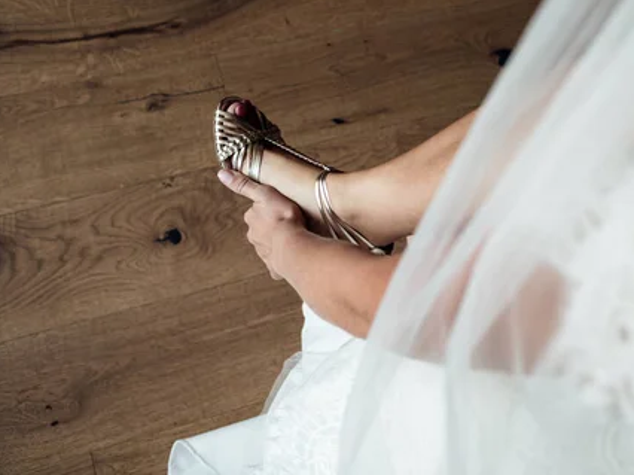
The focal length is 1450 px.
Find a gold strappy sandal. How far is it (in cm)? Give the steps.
Location: (250, 158)
Opposite edges: (216, 112), (387, 253)
Size in pixels = √((387 − 216)² + (253 − 112)²) = 222 px
Real size ≈ 22.0 cm
Distance = focal length × real size ÷ size in pixels = 1450 × 22.0 ÷ 222 = 143.7 cm
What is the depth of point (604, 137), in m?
0.95
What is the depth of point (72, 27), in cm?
159.8
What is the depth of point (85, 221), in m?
1.48
